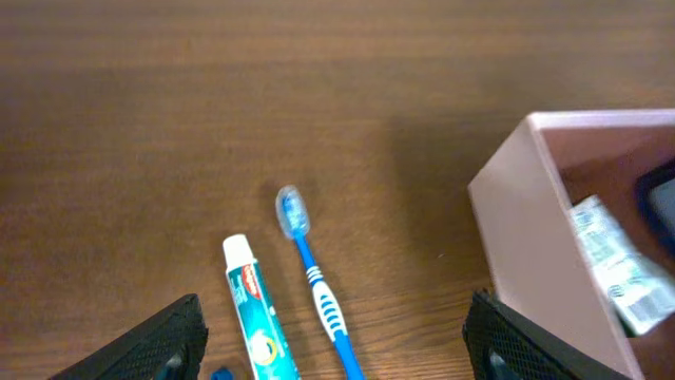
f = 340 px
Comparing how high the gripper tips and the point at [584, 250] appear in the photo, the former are lower.
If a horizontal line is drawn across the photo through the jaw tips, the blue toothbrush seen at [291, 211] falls above it.
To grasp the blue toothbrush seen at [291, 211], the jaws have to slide left.
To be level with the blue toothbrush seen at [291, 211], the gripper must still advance 143 millimeters.
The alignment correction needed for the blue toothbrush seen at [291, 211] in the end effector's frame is 33 millimeters left and 49 millimeters down.
